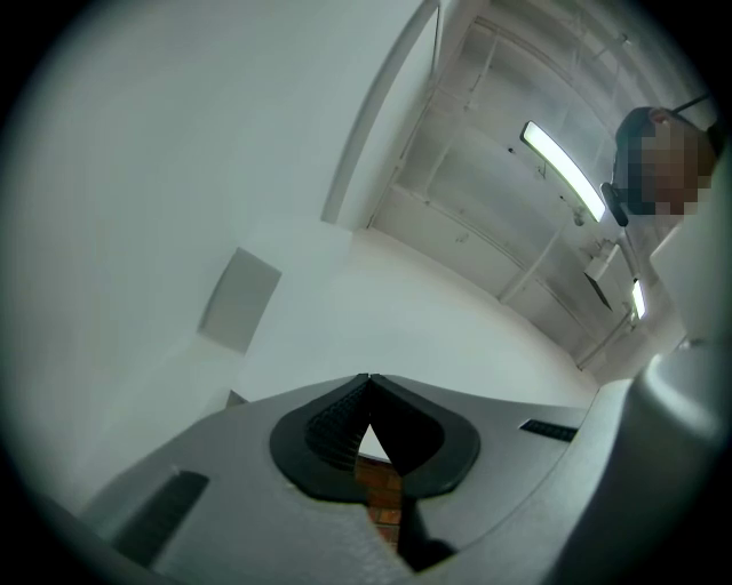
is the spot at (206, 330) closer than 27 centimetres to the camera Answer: no
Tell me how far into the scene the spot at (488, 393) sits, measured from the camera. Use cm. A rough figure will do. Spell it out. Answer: sixty-four centimetres
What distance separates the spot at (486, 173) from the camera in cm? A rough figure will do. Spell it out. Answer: one hundred thirty-three centimetres
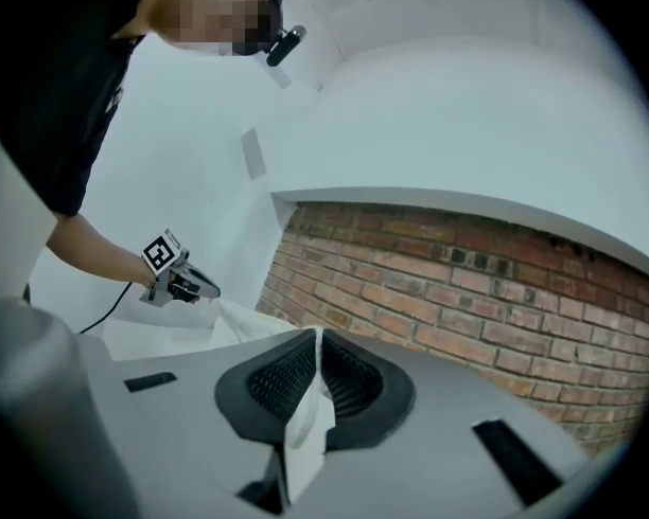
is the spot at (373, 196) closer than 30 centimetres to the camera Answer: no
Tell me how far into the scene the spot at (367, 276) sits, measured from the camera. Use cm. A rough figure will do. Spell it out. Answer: fifty-two centimetres
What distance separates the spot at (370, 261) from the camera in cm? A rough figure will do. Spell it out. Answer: fifty-three centimetres
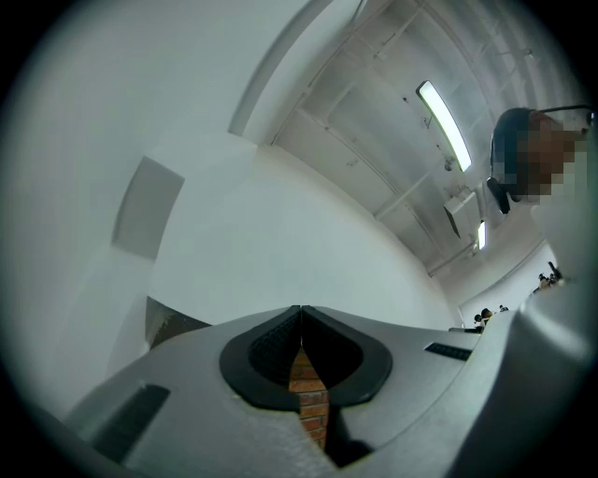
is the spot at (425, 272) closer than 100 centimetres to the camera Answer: no
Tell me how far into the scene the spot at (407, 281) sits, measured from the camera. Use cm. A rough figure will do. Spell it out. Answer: one hundred thirty-seven centimetres
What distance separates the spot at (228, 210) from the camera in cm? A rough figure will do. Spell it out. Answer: fifty-seven centimetres
